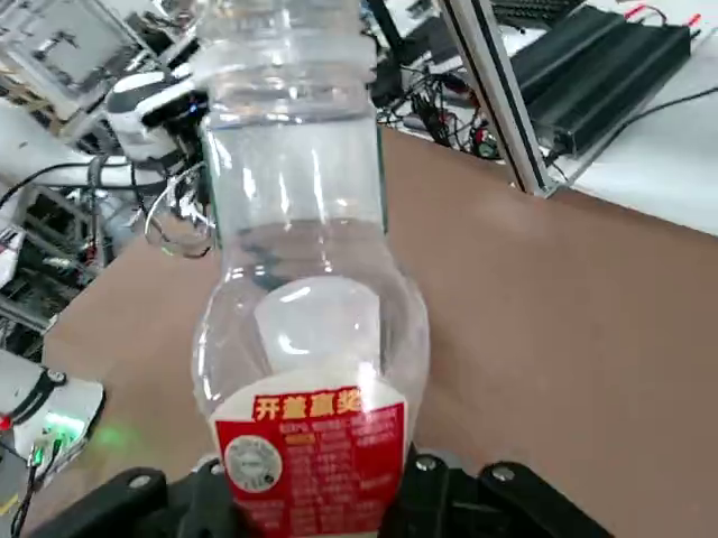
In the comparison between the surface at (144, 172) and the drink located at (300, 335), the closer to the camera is the drink located at (300, 335).
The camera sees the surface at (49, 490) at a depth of 92.6 cm.
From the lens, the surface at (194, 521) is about 8.1 cm away.
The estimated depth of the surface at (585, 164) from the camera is 67.6 cm.
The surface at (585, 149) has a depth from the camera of 68.4 cm.
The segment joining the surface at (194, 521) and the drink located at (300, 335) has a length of 4.0 cm.
